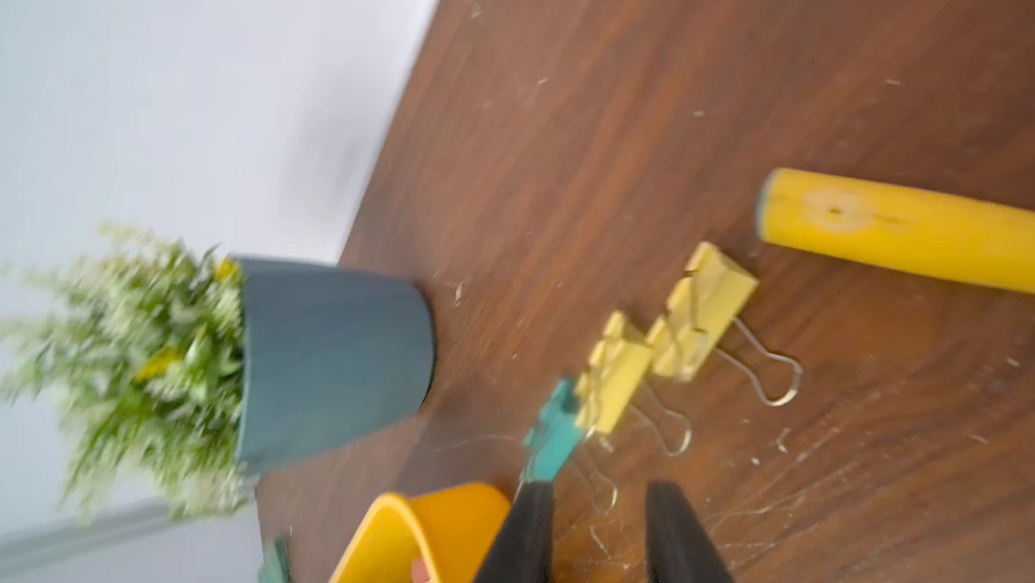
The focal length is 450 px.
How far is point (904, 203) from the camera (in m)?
0.13
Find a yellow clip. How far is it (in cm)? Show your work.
Position in the image: (711, 294)
Edges: (656, 374), (731, 260)
Size in the image = √((731 - 656)² + (374 - 260)²) = 136 px
Actual size ≈ 6.0 cm
Depth = focal length × actual size / size in the image = 450 × 6.0 / 136 = 19.9 cm
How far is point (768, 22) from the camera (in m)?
0.18
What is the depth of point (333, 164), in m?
0.46
